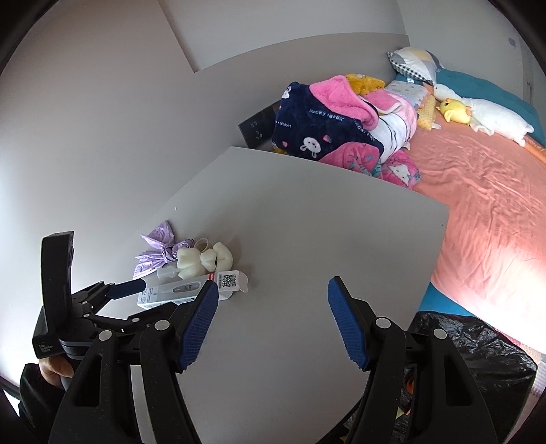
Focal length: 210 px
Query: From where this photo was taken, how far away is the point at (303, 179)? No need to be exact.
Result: About 13 in
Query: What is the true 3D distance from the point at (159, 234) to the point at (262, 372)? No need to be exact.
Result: About 12 in
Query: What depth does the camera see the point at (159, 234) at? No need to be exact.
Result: About 14 in
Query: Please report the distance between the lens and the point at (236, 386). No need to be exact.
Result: About 7 in
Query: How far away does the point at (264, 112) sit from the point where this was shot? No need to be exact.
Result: About 20 in
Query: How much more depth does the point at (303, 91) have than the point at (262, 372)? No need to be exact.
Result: About 10 in
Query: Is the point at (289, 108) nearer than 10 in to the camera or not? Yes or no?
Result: No
